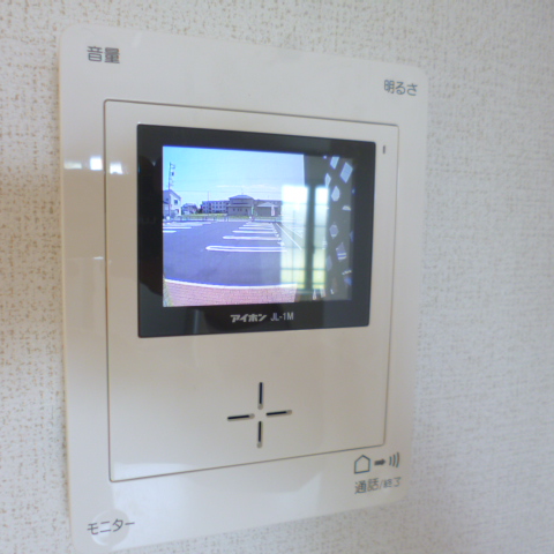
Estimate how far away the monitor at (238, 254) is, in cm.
18.6
